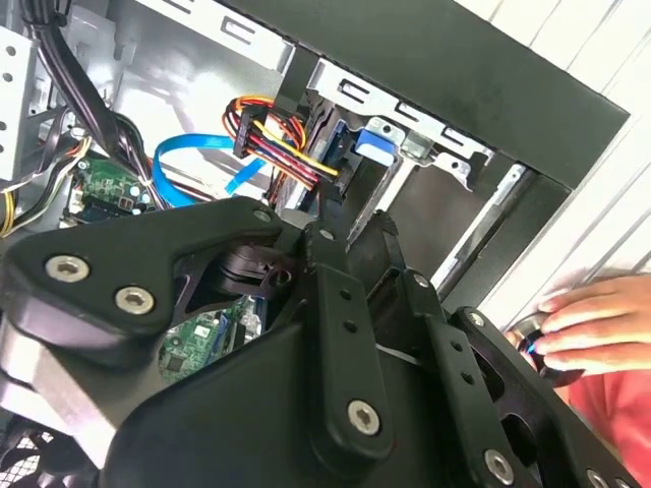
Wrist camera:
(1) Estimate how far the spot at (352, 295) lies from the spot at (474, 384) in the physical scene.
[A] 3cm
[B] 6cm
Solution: A
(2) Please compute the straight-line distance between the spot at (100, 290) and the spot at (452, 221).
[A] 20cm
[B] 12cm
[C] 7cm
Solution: A
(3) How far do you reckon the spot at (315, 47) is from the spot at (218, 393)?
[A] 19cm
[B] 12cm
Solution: B
